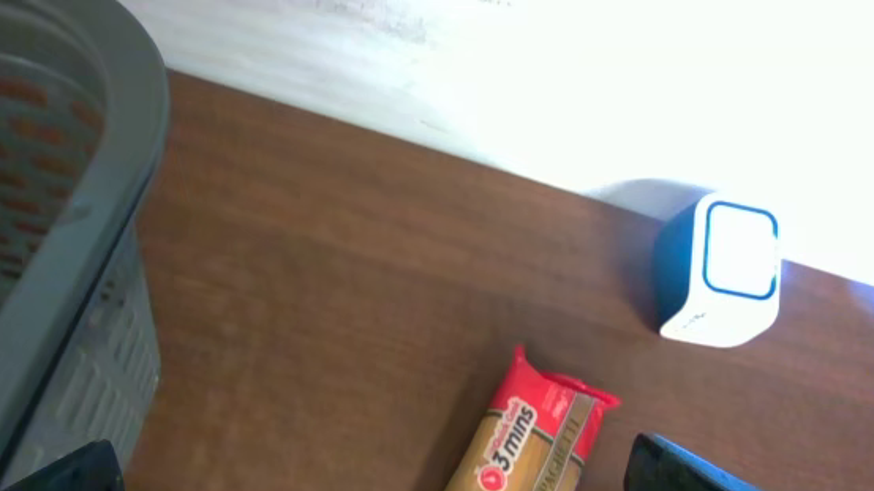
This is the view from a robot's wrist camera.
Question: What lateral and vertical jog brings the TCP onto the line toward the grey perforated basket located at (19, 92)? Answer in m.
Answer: Left 0.157 m; up 0.051 m

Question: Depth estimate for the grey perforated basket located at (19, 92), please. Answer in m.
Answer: 0.223 m

